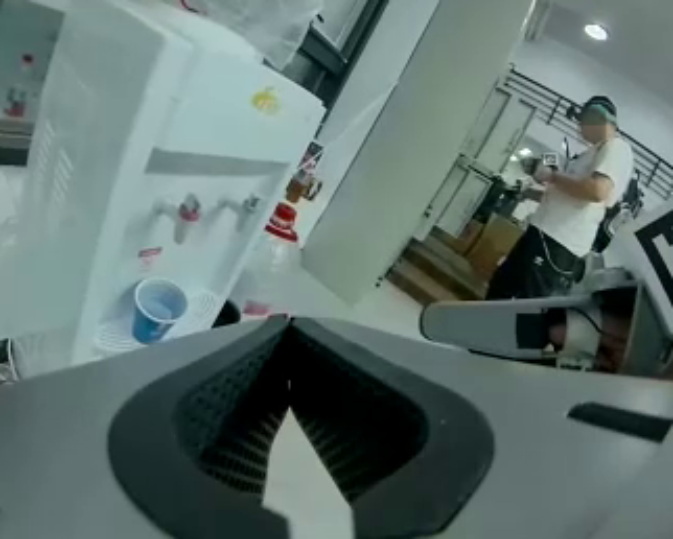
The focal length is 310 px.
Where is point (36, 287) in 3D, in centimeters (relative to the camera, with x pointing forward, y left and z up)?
(36.8, 44.7, -6.1)

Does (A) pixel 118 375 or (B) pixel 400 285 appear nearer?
(A) pixel 118 375

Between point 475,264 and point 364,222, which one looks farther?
point 475,264

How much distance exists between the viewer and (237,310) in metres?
0.938

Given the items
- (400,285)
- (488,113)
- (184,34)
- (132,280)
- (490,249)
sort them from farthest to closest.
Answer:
(490,249)
(400,285)
(488,113)
(132,280)
(184,34)

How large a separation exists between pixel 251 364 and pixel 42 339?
0.541 meters

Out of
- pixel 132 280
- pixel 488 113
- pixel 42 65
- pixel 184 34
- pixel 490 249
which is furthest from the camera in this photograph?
pixel 490 249

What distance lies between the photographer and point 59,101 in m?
0.254

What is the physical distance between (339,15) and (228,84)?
142.1 cm

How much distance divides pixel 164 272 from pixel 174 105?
0.916 feet

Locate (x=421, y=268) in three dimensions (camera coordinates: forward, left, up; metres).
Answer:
(2.580, -0.673, -0.005)

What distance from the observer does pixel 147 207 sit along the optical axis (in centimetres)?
31.5

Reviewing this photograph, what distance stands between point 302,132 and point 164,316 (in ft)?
1.059

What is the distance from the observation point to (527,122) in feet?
4.805

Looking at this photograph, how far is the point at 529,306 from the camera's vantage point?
0.601 feet

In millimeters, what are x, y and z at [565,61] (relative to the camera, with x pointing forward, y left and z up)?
(5305, -5285, 4074)

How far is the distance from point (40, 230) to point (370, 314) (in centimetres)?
170.2

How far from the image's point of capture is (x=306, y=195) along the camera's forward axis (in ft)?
4.838

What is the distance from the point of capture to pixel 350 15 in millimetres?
1267

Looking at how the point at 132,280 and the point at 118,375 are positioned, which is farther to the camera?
the point at 132,280

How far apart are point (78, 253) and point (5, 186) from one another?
491 millimetres

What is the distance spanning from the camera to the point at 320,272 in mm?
1810

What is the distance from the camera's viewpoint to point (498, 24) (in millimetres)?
1145
